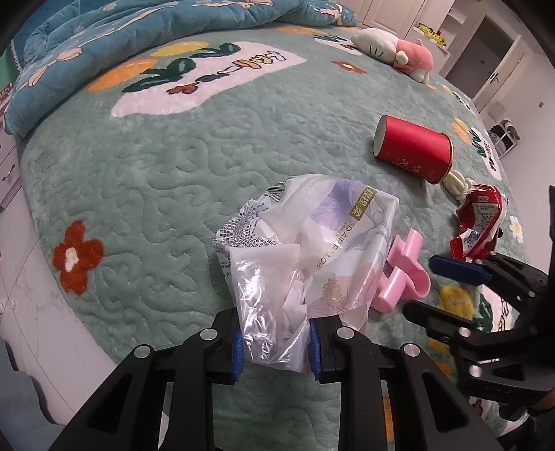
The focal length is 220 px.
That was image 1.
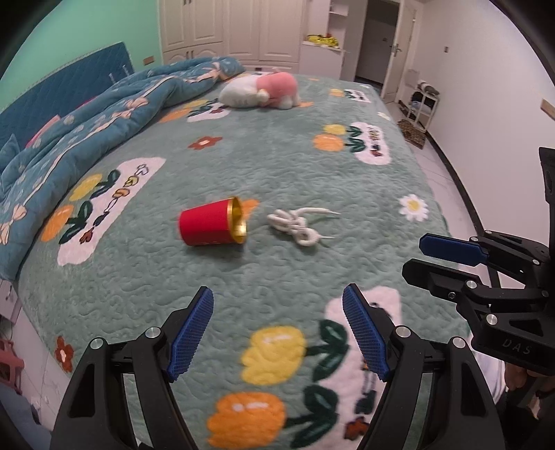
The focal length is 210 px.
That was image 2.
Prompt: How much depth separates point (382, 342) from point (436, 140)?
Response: 159.4 cm

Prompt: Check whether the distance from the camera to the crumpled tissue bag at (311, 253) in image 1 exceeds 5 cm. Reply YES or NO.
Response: YES

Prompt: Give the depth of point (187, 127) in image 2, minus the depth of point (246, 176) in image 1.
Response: 38.5 cm

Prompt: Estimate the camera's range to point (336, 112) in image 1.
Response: 25.0 cm

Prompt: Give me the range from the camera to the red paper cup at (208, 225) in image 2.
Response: 25.6 cm

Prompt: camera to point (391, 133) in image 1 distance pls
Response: 18.8 cm

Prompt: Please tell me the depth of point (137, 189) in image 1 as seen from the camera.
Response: 14.8 cm

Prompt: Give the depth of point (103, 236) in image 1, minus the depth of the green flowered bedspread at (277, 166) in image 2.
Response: -27.9 cm

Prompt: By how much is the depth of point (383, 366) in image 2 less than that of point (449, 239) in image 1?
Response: 13.2 cm

